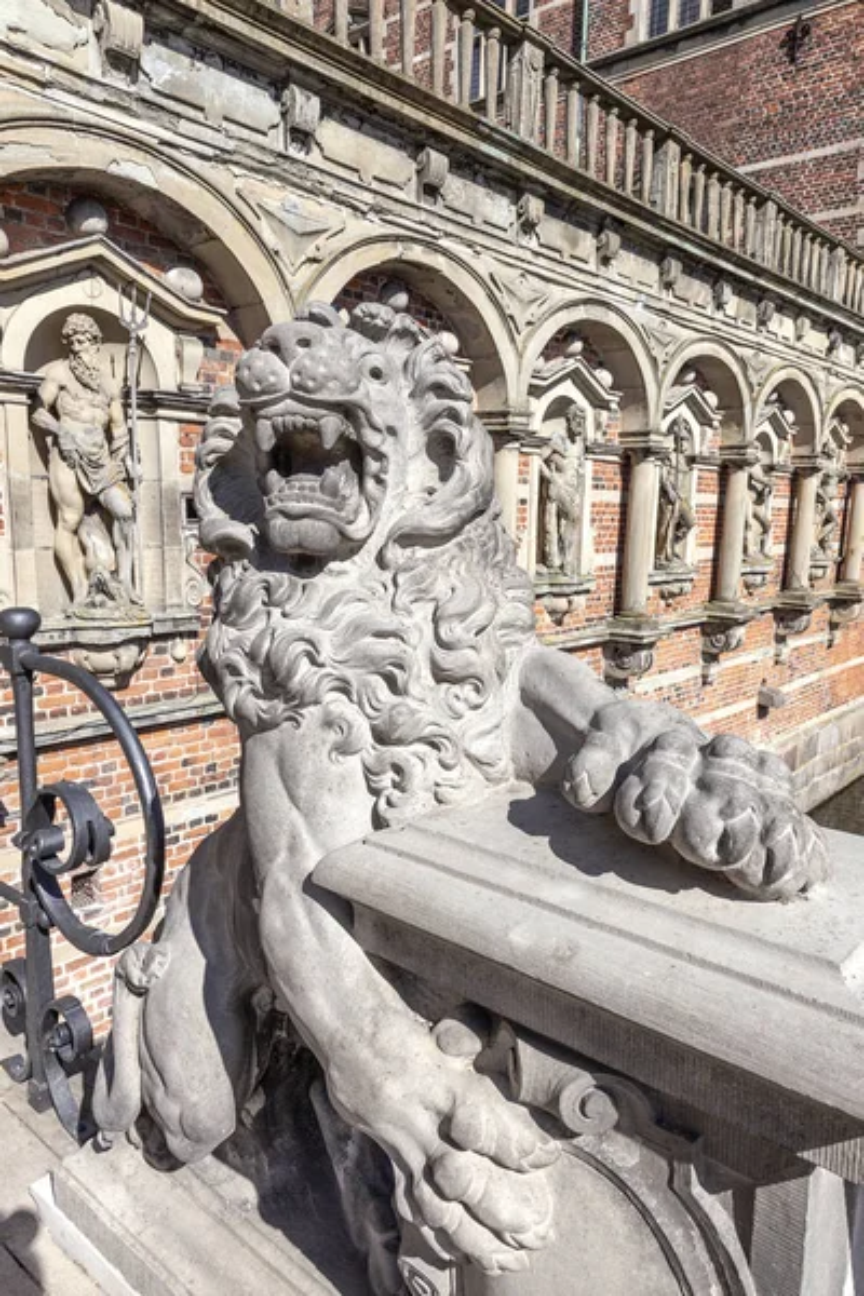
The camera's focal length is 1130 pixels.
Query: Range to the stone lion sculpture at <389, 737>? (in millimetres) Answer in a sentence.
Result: The stone lion sculpture at <389, 737> sits 1873 millimetres from the camera.
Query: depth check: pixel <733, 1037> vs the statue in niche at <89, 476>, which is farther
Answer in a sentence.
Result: Checking pixel <733, 1037> against the statue in niche at <89, 476>, the farther from the camera turns out to be the statue in niche at <89, 476>.
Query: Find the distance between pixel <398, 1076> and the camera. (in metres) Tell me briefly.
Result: The z-distance from the camera to pixel <398, 1076> is 1.74 metres.
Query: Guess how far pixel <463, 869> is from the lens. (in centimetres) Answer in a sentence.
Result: From where the picture was taken, pixel <463, 869> is about 170 centimetres away.
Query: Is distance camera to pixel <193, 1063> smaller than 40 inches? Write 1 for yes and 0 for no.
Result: 0
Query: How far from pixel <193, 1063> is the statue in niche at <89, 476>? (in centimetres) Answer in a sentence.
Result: The real-world distance between the statue in niche at <89, 476> and pixel <193, 1063> is approximately 336 centimetres.
